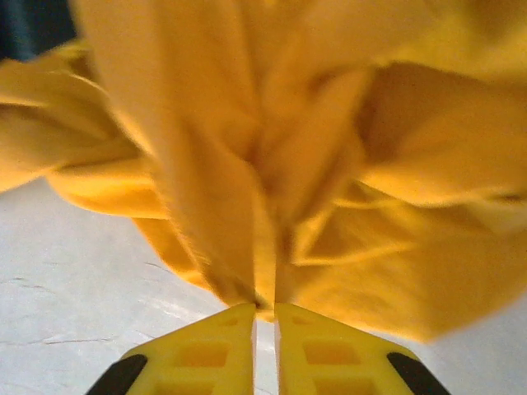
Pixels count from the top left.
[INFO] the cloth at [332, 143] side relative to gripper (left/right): Right
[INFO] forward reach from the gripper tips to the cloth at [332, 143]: 4.3 centimetres
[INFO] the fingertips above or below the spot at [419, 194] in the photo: Below
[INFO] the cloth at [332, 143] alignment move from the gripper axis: Right by 2.4 centimetres / up by 4.0 centimetres
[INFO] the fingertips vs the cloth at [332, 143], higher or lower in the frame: Lower
